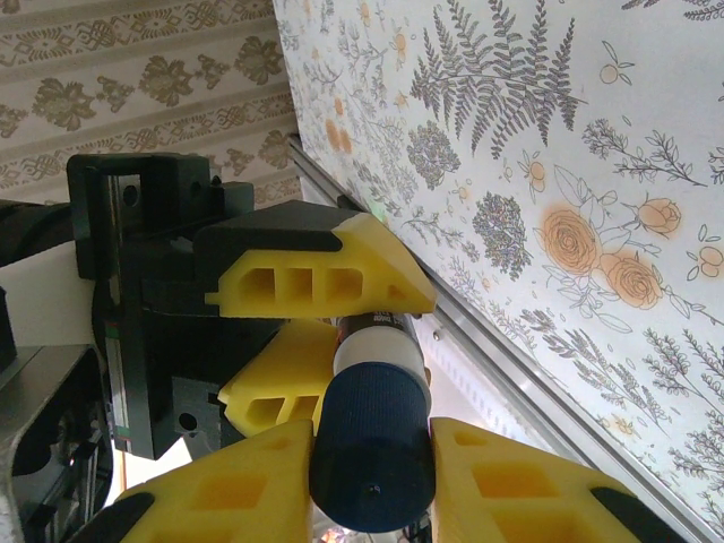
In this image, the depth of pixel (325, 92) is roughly 50.7 centimeters.
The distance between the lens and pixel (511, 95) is 24.6 centimeters.
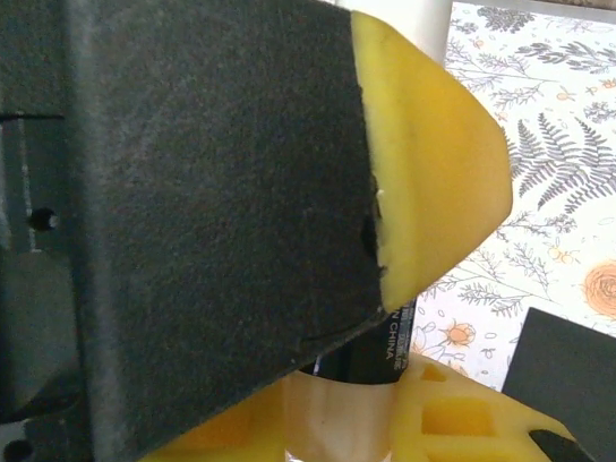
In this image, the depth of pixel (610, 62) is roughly 39.9 centimeters.
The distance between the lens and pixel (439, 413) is 7.1 centimeters.
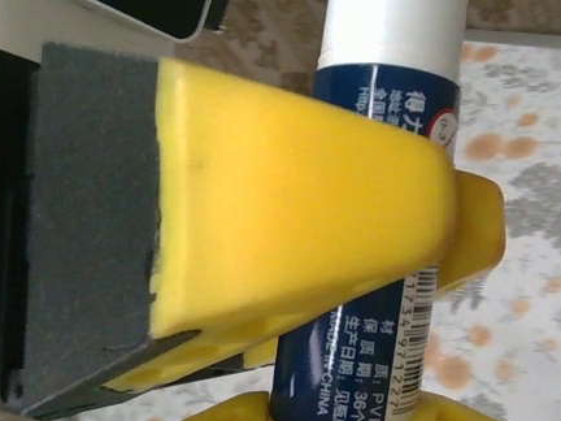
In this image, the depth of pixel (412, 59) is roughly 7.4 centimeters.
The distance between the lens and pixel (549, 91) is 53.9 centimeters.
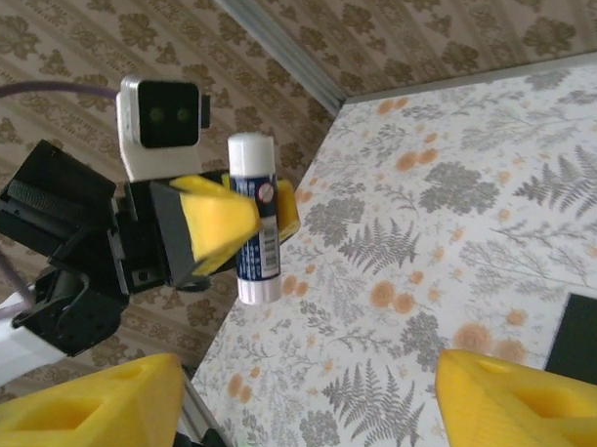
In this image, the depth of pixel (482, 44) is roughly 60.0 centimeters.
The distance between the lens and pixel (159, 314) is 81.2 centimeters.
